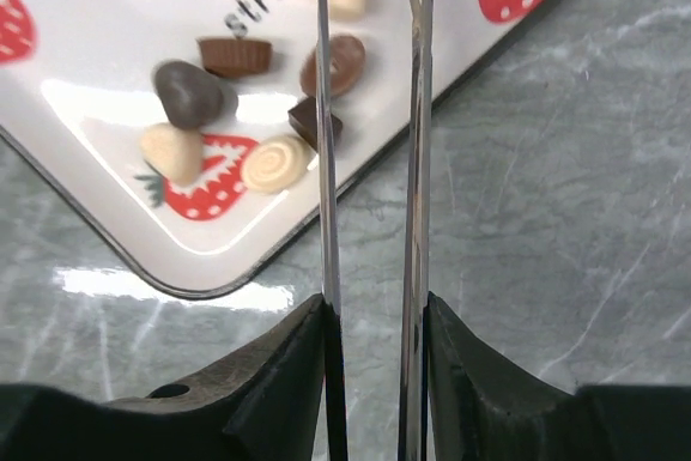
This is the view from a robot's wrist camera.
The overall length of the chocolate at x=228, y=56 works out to 3.4 centimetres.
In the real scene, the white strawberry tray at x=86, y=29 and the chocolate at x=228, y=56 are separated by 8.5 centimetres, point to point.
